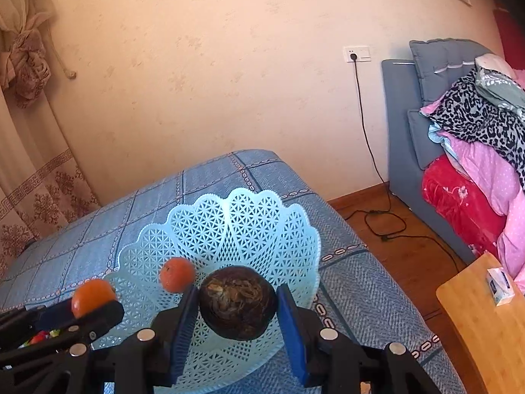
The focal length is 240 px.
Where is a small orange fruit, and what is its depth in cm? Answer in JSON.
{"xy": [177, 274], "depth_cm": 22.8}
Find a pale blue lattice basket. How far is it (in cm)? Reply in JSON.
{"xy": [247, 229], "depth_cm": 25.2}
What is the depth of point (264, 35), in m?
0.78
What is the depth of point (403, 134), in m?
0.98
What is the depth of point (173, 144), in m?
1.03
